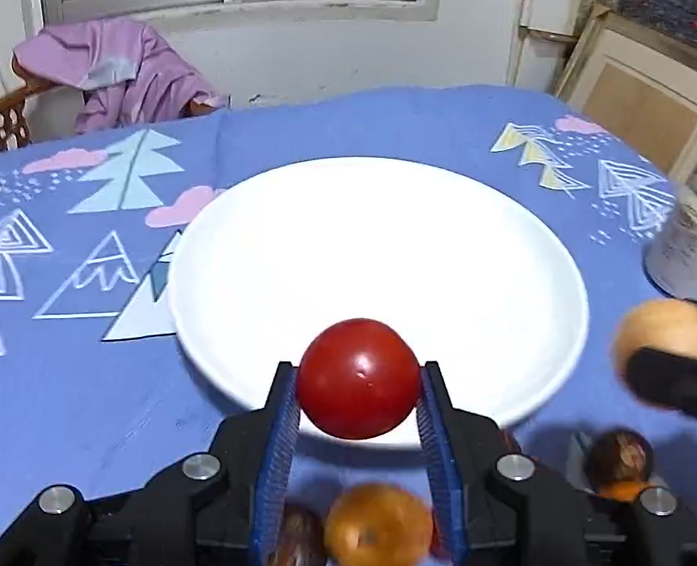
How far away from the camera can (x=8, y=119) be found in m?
0.82

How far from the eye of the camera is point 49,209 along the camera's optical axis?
1.207 feet

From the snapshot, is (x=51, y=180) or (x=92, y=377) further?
(x=51, y=180)

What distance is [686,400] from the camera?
0.383 feet

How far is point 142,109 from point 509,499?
3.292 ft

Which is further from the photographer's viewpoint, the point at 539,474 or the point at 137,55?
the point at 137,55

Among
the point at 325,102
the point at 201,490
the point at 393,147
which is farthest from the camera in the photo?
the point at 325,102

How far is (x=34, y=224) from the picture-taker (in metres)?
0.35

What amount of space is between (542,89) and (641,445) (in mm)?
1562

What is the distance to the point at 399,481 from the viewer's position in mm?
221

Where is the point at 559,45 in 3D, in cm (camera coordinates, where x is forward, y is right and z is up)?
(135.8, 71.0, 78.8)

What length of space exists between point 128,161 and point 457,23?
47.83 inches

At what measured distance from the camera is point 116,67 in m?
0.84

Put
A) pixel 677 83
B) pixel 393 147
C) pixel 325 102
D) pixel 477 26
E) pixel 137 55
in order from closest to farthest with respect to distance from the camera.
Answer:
pixel 393 147
pixel 325 102
pixel 137 55
pixel 677 83
pixel 477 26

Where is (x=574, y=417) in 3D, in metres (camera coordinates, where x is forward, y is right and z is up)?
(0.251, 0.131, -0.080)

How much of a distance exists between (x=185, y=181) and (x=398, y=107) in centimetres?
27.4

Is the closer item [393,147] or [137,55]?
[393,147]

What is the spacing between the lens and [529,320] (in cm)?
29.2

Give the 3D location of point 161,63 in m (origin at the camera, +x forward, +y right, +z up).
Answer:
(0.861, -0.388, 0.445)

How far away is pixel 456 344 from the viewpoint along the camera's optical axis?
283mm

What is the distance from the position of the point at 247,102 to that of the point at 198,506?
1.38 meters

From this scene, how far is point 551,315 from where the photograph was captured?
283 mm

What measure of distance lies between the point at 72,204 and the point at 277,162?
0.19 meters
